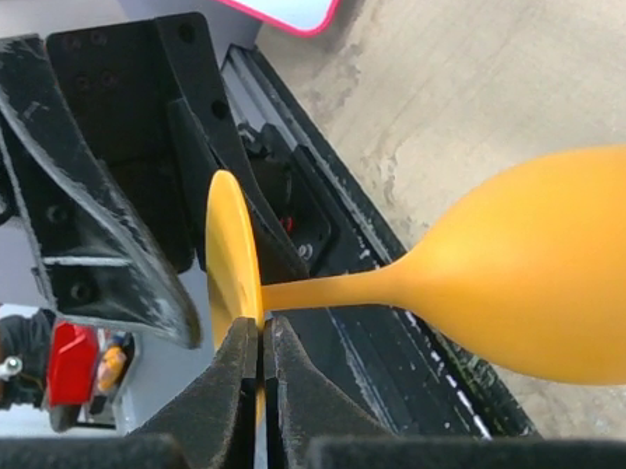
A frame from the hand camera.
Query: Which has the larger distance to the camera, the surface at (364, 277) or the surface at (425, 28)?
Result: The surface at (425, 28), it's more distant.
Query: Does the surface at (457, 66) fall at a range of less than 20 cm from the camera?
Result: No.
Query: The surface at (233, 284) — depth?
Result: About 16.1 cm from the camera.
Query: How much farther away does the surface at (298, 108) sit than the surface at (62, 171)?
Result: Around 42.7 cm, I think.
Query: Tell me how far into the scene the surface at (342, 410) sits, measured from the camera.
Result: 8.5 cm or so.
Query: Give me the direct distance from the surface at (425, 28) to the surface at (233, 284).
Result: Approximately 36.1 cm.
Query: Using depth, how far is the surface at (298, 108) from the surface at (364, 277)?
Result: About 45.1 cm apart.
